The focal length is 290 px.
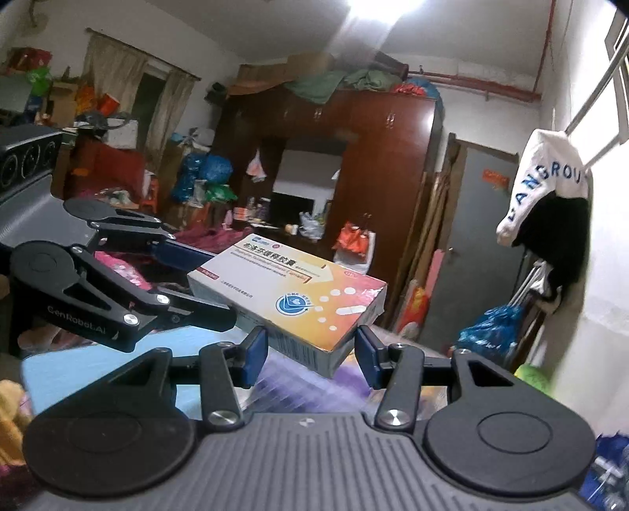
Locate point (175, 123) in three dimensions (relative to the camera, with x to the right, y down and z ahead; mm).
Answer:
(-1787, -1830, 3257)

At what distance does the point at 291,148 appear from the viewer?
132.91 inches

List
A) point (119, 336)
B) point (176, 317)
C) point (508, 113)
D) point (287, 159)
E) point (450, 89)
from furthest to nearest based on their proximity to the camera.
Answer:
point (287, 159), point (450, 89), point (508, 113), point (176, 317), point (119, 336)

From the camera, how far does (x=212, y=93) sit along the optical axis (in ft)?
11.316

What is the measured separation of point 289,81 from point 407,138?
5.071ft

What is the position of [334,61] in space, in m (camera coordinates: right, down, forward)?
(0.263, -2.237, 2.711)

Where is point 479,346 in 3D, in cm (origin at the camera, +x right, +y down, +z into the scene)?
(86.7, 43.4, 128.3)

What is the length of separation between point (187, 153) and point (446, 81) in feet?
10.155

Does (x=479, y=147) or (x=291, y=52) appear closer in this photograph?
(x=479, y=147)

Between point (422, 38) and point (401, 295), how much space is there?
267.0 cm

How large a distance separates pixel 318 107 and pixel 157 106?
82.36 inches

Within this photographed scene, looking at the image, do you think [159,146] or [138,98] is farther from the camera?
[159,146]

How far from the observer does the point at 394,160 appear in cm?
237.9

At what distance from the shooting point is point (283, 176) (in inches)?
138.61

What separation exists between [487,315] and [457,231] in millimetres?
1138

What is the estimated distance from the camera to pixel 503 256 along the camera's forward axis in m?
2.218

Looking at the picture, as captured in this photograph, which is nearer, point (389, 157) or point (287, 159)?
point (389, 157)

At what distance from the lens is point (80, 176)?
2.133 m

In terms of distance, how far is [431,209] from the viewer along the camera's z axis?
2.557m

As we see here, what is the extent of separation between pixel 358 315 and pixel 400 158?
250.3 centimetres

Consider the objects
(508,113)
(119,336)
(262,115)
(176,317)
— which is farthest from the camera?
(262,115)

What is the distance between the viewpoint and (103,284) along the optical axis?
0.386 feet

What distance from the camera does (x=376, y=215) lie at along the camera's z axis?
2479 mm
